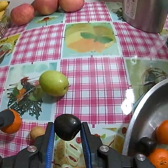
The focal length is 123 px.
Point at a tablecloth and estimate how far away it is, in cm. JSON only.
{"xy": [92, 85], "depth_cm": 19.7}
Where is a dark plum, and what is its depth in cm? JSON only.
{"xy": [67, 129], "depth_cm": 10.6}
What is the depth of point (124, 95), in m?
0.180
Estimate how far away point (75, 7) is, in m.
0.278
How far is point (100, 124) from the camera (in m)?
0.171
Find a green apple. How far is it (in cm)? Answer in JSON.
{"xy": [54, 83], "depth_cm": 17.6}
